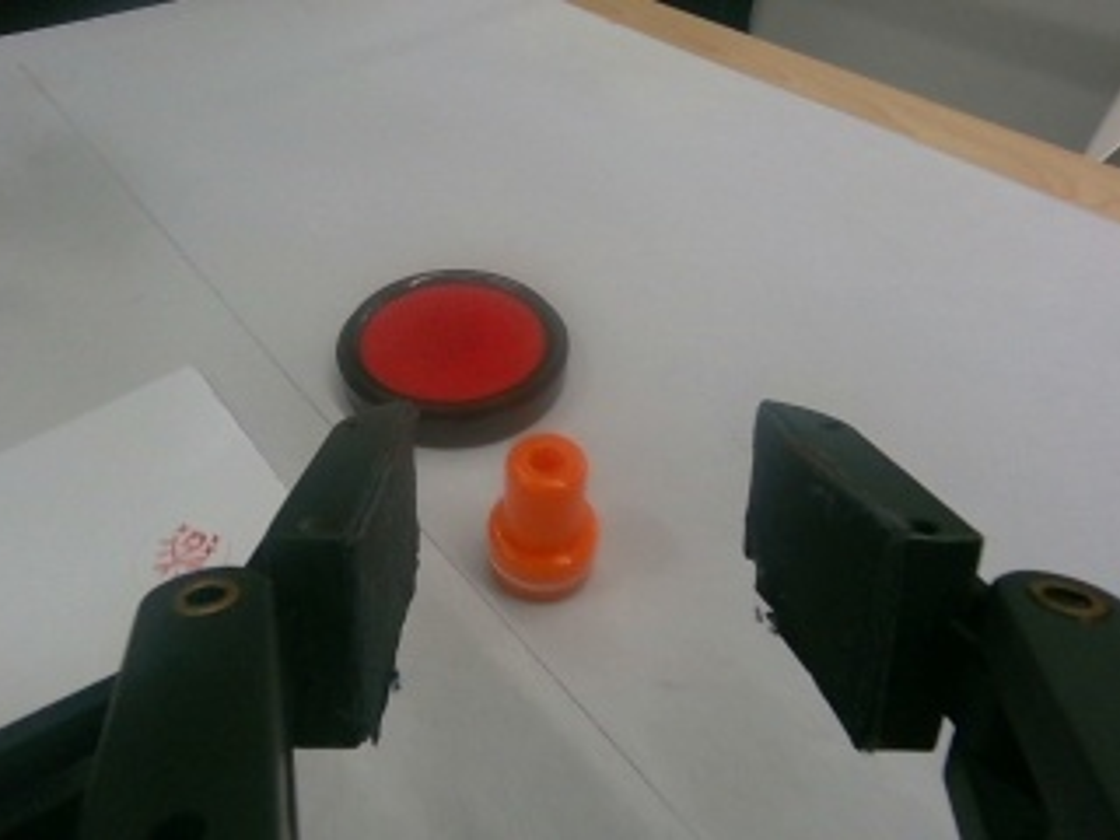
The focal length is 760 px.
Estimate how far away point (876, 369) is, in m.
0.24
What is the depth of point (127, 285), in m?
0.27
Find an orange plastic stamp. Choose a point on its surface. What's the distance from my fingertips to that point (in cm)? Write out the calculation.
Where the fingertips would meet: at (576, 463), depth ≈ 11.2 cm
Orange plastic stamp: at (540, 526), depth ≈ 16.7 cm
Forward = object depth − fingertip depth = 16.7 − 11.2 = 5.5 cm
Right of the fingertips ≈ -0.4 cm
Down from the fingertips ≈ 1.7 cm
Total distance = √(forward² + right² + down²) = √(5.5² + (-0.4)² + 1.7²) = 5.8 cm
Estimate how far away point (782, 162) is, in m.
0.33
